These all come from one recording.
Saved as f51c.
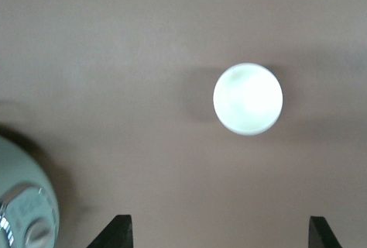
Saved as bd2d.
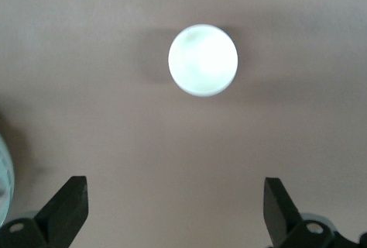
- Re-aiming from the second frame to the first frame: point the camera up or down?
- Up.
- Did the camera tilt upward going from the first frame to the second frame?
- No.
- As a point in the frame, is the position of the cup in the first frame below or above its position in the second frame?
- Below.
